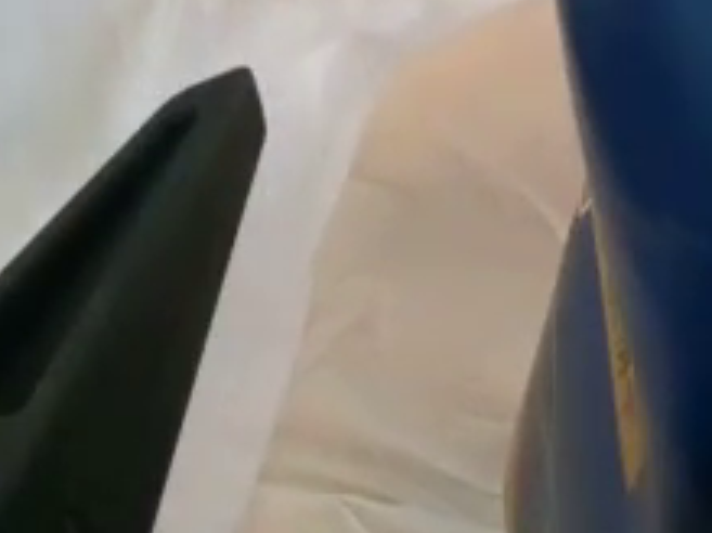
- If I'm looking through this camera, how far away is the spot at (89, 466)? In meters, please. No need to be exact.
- About 0.09 meters
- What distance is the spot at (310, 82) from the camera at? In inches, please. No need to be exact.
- About 7 inches
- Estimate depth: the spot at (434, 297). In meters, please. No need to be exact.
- About 0.20 meters
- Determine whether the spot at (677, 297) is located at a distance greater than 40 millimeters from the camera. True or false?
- True
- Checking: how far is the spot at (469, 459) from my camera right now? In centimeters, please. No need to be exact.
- About 19 centimeters
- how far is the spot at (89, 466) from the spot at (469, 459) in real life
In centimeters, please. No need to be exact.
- About 11 centimeters
